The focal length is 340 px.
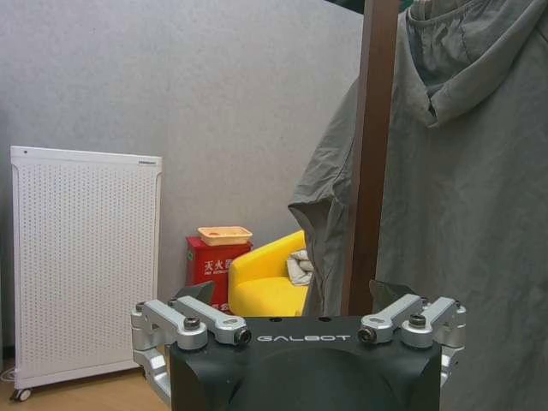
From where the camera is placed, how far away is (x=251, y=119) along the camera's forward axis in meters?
1.95

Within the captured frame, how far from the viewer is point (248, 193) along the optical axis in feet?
6.56

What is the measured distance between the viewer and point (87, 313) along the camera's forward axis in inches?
54.03

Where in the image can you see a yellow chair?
(261, 286)

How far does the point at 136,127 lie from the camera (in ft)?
5.43

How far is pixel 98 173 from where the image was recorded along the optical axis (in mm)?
1336

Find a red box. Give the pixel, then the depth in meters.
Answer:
[210, 265], 1.753 meters

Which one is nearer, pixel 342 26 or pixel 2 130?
pixel 2 130

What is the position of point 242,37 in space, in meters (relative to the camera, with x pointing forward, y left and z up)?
(1.850, 0.183, 0.956)

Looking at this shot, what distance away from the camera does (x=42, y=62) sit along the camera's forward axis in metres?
1.45

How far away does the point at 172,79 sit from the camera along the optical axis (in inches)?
67.32

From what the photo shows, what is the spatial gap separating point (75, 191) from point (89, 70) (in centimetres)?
62.0

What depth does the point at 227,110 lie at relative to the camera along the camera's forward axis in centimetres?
187.1

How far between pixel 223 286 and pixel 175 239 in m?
0.36

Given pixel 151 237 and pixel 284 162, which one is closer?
pixel 151 237

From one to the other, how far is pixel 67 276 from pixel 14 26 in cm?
105.9

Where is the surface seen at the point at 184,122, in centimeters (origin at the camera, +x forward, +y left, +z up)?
(176.8, 47.9, 46.6)

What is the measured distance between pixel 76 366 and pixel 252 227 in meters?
1.09
